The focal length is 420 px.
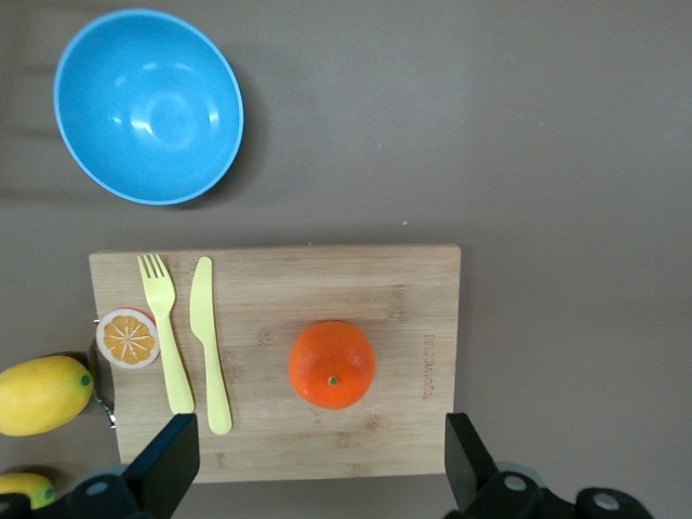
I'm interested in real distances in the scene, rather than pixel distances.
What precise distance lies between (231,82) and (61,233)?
0.700ft

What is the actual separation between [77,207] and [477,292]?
37.3cm

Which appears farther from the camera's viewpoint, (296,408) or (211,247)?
(296,408)

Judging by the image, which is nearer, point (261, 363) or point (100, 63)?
point (100, 63)

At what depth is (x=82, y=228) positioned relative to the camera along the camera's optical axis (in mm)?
372

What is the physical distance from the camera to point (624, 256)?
399mm

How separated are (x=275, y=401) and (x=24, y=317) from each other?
0.246m

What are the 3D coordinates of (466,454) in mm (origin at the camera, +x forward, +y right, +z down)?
(120, 34, 55)

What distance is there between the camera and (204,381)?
39.6 centimetres

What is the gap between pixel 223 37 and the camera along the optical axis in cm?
34.3

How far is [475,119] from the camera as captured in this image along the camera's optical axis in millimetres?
366

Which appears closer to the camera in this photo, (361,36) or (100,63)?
(100,63)

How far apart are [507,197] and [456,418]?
28.8cm

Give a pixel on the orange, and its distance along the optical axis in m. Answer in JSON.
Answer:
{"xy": [331, 362], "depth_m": 0.338}

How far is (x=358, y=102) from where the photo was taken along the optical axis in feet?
1.177

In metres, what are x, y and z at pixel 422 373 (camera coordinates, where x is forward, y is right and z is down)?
(0.402, 0.070, 0.105)

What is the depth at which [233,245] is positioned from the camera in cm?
38.1

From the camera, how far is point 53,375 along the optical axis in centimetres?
35.7
